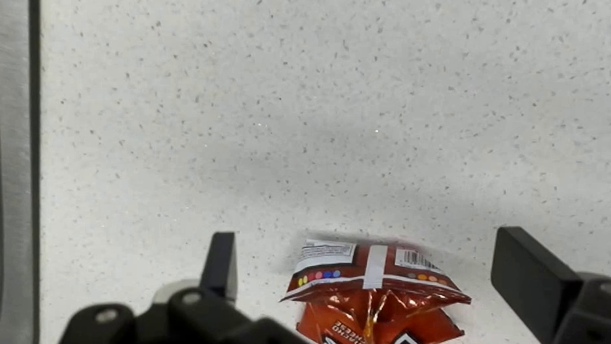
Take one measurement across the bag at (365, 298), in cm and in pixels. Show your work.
Actual size ≈ 11.2 cm
Edge pixels: (286, 292), (451, 305)
Size in pixels = √((451 − 286)² + (305 − 292)²) = 166 px
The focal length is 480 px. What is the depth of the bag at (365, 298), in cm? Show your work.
Depth = focal length × actual size ÷ size in pixels = 480 × 11.2 ÷ 166 = 32.4 cm
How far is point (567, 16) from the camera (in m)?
0.27
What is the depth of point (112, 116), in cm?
33.3
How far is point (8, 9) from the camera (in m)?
0.30
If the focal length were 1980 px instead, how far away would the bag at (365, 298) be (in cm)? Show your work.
Depth = focal length × actual size ÷ size in pixels = 1980 × 11.2 ÷ 166 = 133.6 cm
